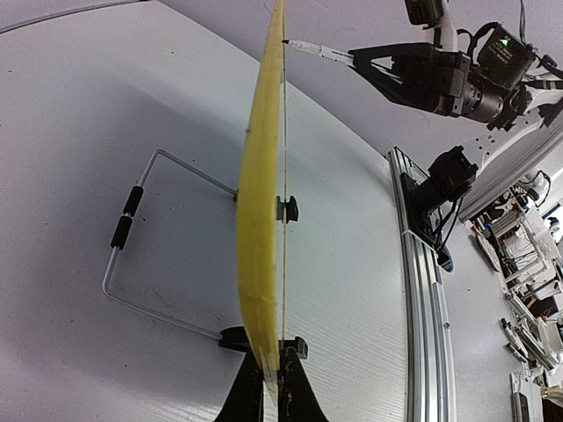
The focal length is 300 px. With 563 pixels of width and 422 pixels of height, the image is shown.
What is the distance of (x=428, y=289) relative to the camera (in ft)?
1.37

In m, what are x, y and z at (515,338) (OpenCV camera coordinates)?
(0.614, 0.336, 0.536)

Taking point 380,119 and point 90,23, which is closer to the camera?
point 90,23

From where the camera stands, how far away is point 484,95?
0.26m

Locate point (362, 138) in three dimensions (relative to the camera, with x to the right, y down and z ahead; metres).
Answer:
(0.219, -0.166, 0.705)

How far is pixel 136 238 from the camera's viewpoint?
0.759 ft

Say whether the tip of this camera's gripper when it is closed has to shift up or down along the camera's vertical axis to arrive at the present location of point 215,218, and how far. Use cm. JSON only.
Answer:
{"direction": "up", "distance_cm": 3.9}

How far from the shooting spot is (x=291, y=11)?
56.1cm

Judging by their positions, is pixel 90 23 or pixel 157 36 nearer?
pixel 90 23

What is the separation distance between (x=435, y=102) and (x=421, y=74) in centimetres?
3.1

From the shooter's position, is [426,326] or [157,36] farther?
[157,36]

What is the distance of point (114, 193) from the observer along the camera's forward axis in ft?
0.80

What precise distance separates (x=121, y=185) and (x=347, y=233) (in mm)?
288

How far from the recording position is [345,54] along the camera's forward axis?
9.22 inches

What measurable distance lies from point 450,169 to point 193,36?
572mm

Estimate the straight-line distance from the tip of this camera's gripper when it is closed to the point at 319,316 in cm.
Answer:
20.7

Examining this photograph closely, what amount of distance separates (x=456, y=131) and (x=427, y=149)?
9.1cm

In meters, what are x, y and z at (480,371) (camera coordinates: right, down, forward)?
(0.363, 0.291, 0.383)

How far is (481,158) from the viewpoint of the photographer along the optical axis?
1.526 ft

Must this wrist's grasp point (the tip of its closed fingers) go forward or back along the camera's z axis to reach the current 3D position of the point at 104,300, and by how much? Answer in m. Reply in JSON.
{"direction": "forward", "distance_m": 0.092}

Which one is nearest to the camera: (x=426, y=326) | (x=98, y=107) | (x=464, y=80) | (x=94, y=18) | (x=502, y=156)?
(x=464, y=80)

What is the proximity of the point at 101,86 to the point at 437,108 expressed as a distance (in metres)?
0.37

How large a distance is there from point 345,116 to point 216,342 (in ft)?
1.97

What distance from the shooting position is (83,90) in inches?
11.26

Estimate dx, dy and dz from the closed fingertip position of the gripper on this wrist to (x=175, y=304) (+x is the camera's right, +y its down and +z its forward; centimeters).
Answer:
(-7.7, 2.5, 12.3)

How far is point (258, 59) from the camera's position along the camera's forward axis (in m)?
0.65

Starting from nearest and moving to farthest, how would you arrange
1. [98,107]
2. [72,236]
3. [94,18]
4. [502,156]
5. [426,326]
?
[72,236], [98,107], [426,326], [94,18], [502,156]
